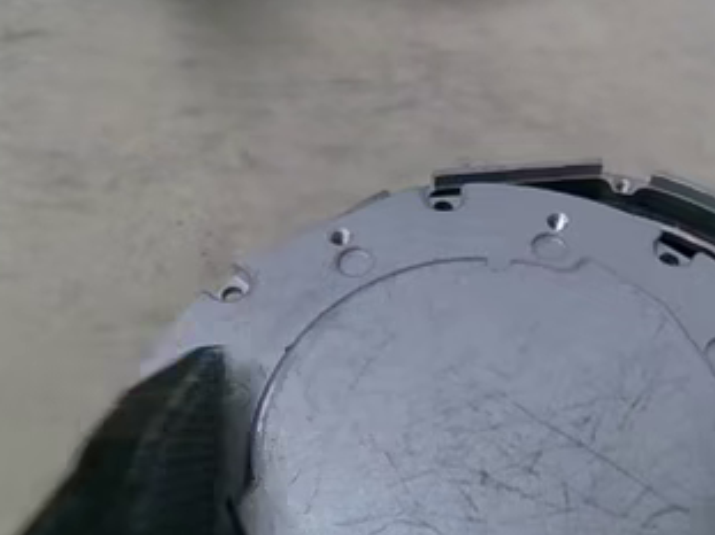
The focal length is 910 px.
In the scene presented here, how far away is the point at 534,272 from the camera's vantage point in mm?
113

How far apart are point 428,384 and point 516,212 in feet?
0.09

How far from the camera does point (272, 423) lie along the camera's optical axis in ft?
0.33

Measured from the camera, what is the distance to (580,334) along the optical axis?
10.7cm

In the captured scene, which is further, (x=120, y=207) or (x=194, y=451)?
(x=120, y=207)

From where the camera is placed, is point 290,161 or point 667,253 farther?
point 290,161

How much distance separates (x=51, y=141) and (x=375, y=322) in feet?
0.30

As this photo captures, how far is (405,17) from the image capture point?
0.19 metres

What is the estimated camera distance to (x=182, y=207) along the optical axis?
0.524 ft

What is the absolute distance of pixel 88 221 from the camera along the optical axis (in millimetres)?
158

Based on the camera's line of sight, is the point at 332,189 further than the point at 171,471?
Yes

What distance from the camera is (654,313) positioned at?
0.357 ft

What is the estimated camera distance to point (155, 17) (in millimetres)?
195

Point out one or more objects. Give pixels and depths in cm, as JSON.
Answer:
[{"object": "round silver lid", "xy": [490, 476], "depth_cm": 9.6}]

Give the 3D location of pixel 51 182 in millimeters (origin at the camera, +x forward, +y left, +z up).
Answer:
(164, 55, 15)

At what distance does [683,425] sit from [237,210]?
87 millimetres

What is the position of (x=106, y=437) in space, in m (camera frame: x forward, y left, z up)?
(0.085, 0.023, -0.016)

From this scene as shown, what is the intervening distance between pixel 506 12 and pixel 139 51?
77 mm
